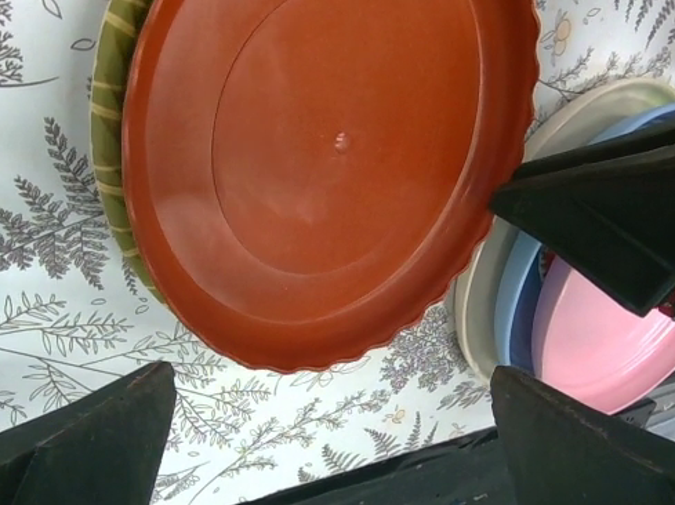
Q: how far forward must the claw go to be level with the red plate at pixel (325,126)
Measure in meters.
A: The forward distance from the fingertips along the approach axis to the red plate at pixel (325,126) is 0.10 meters.
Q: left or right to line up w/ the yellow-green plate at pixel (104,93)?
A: In the photo, the yellow-green plate at pixel (104,93) is found to the left of the gripper.
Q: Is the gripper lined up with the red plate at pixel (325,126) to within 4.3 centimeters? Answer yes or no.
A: Yes.
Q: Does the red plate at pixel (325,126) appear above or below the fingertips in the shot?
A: In the shot, the red plate at pixel (325,126) is above the fingertips.
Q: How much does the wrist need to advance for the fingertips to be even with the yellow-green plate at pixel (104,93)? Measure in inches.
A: Along the tool axis, the yellow-green plate at pixel (104,93) sits beyond the tool tip by 2 inches.
